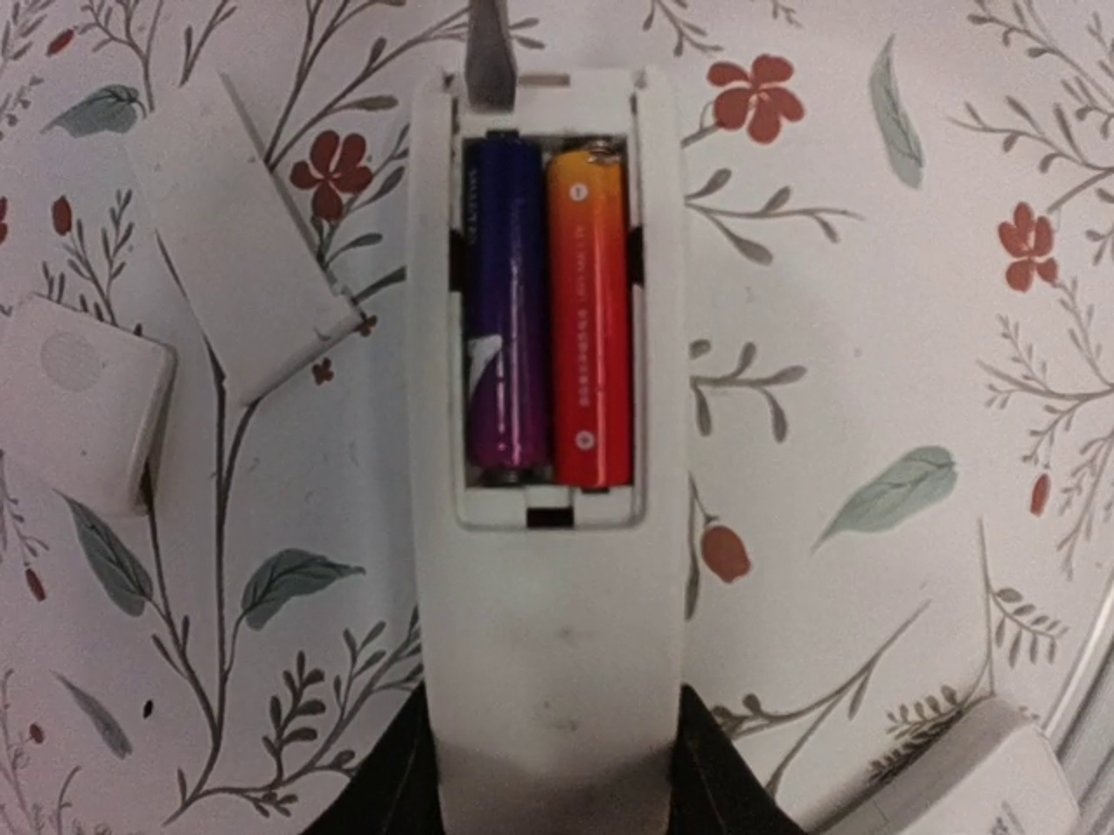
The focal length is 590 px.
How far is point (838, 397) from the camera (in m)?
0.091
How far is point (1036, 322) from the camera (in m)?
0.089
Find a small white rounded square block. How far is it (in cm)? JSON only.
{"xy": [82, 383], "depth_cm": 9.0}
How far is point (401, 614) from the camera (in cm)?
9.5
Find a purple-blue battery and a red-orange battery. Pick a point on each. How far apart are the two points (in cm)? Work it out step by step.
Purple-blue battery: at (505, 174), depth ≈ 7.1 cm
Red-orange battery: at (594, 399), depth ≈ 7.2 cm
Gap across the image ≈ 3.0 cm
Depth gap = 7.2 − 7.1 = 0.1 cm
Distance = √(gap across the image² + depth gap²) = √(3.0² + 0.1²) = 3.0 cm
